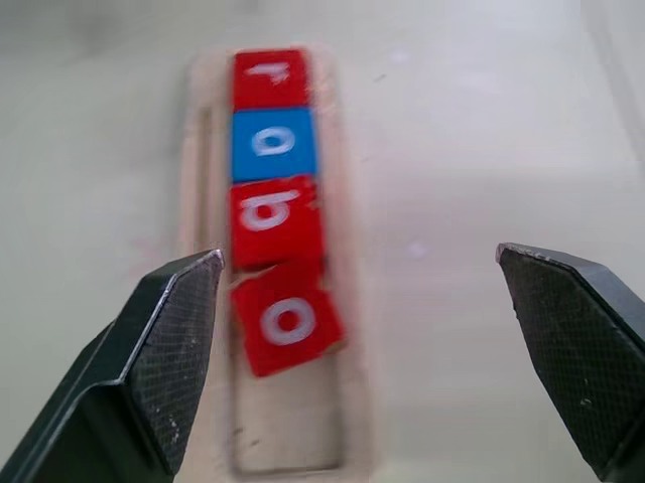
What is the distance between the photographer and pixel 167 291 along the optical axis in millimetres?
72

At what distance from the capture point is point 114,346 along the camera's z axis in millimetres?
61

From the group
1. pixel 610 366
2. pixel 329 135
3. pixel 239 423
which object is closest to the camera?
pixel 610 366

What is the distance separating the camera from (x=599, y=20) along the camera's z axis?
7.68 inches

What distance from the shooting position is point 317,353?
12.4 centimetres

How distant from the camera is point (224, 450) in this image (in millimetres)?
118

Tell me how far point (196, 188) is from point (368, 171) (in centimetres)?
6.7

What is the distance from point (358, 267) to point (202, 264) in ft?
0.214

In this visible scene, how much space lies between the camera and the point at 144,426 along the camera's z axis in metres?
0.060

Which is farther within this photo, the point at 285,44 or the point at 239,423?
the point at 285,44

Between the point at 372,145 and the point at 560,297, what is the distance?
4.06 inches

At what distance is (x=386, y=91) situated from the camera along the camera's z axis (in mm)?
174

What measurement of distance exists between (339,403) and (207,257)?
6.4cm

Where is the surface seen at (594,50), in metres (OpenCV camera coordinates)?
(0.132, -0.091, 0.187)

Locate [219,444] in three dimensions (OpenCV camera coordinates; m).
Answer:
(-0.029, 0.061, 0.119)

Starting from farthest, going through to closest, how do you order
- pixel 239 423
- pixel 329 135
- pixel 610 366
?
pixel 329 135 → pixel 239 423 → pixel 610 366

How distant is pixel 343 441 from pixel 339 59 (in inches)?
6.17

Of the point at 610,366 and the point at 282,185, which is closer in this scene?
the point at 610,366

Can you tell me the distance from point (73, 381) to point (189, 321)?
0.080ft

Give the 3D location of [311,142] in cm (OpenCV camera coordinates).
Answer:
(-0.2, -3.8, 15.1)

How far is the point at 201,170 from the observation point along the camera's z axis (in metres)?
0.153

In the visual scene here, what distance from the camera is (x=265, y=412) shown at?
122mm

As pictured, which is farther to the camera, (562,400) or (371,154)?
(371,154)
